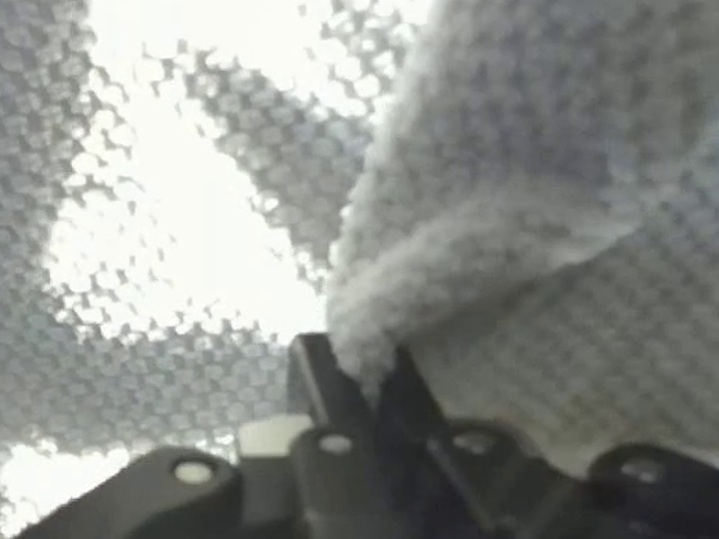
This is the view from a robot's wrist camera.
- Report the depth value at point (430, 182).
- It's about 0.160 m away.
- Point (166, 388) is how far from the camera?
- 0.183 m, roughly.
- Work out how far point (711, 502) is from the camera's viewpoint.
- 0.122 m.
- How much extra depth does point (363, 236) have over point (274, 433)?
- About 0.022 m further away.
- From the camera, how far is point (299, 93)?
- Its depth is about 0.158 m.
- Estimate depth: point (202, 107).
- 0.159 m or so.
- How much is the distance from point (430, 182) to point (363, 236)?
- Looks like 0.014 m.
